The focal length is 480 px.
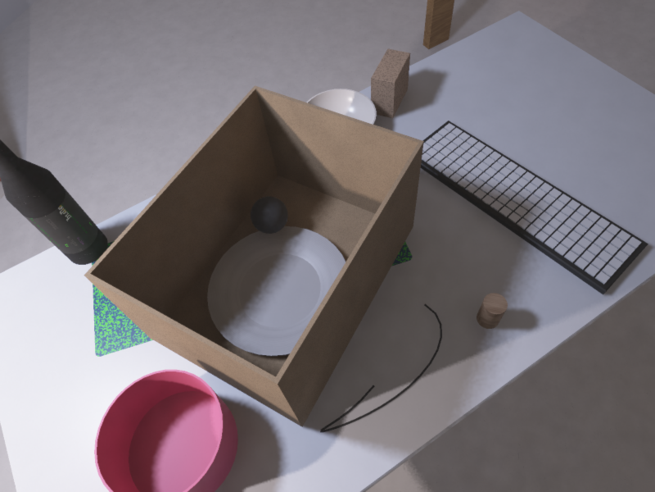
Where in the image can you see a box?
(390, 82)

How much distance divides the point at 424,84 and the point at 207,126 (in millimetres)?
1294

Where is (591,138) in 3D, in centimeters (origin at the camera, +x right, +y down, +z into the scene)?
(53.0, -21.6, 96.1)

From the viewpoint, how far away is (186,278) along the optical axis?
821mm

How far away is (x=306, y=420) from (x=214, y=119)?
1722mm

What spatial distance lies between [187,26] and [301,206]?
2073mm

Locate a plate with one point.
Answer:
(272, 288)

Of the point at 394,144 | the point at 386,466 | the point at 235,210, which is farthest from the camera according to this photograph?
the point at 235,210

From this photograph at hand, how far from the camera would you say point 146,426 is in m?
0.724

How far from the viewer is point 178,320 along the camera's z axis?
2.676 feet

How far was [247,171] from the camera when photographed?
86.5 cm

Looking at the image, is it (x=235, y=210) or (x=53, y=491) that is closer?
(x=53, y=491)

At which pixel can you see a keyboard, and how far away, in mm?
[531, 207], 864 mm

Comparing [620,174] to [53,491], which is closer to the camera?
[53,491]

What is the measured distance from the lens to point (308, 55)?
233.6cm

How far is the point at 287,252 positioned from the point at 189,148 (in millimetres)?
1377

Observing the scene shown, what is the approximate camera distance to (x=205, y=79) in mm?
2302

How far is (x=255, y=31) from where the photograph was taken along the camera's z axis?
247.4cm

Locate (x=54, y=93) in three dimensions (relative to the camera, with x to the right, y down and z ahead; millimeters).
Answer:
(-1333, -746, 2338)

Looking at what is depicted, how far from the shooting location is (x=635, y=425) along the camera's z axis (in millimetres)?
1341
